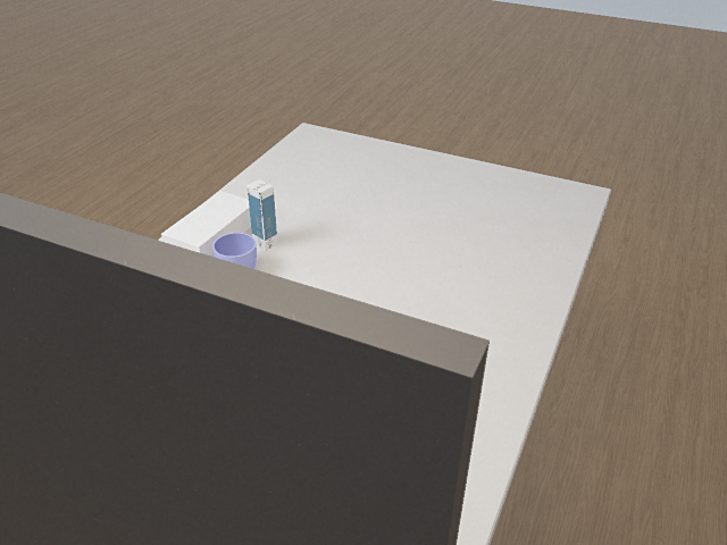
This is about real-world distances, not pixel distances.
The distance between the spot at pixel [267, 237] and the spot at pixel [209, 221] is 0.09 metres.
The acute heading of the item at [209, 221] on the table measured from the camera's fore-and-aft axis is 28°.
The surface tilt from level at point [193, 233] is 0°.
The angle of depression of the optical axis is 37°.
